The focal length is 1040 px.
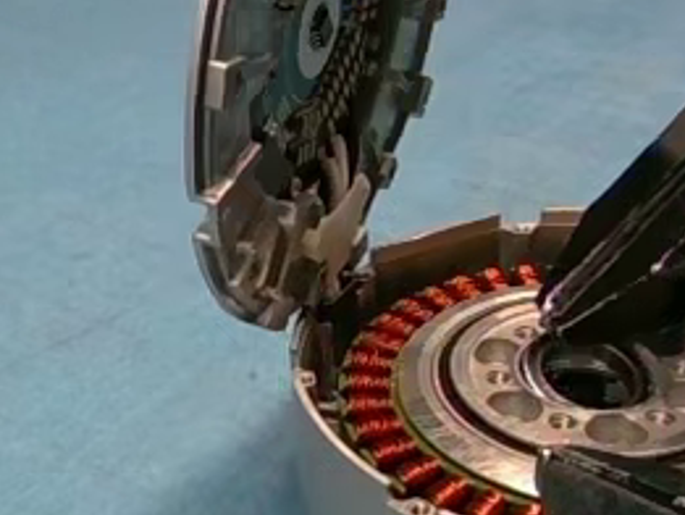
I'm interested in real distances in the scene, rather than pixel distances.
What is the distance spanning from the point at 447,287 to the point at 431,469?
0.167 ft

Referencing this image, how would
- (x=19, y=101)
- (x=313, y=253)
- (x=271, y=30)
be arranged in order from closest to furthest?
1. (x=271, y=30)
2. (x=313, y=253)
3. (x=19, y=101)

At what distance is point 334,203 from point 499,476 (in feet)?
0.178

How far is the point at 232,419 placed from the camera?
20.9cm

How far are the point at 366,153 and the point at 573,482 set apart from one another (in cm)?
8.9

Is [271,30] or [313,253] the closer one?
[271,30]

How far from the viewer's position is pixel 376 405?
169mm

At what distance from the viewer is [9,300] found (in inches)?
9.81

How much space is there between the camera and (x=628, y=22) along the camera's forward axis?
16.72 inches

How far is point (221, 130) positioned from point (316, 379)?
61 millimetres

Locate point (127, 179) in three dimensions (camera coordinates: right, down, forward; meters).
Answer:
(-0.065, -0.023, 0.309)

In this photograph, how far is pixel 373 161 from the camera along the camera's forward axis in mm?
193

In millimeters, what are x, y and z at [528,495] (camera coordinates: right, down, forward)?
(25, 33, 148)

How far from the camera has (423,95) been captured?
0.204 metres

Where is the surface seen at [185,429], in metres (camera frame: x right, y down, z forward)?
(-0.032, 0.035, 0.206)

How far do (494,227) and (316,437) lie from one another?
0.224 ft

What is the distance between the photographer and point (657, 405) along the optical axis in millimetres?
164

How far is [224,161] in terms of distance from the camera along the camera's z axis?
133 millimetres

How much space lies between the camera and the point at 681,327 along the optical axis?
0.174 m

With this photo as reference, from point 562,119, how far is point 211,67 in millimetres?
244

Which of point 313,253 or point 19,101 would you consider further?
point 19,101

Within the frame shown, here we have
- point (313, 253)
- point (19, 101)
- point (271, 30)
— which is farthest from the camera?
point (19, 101)
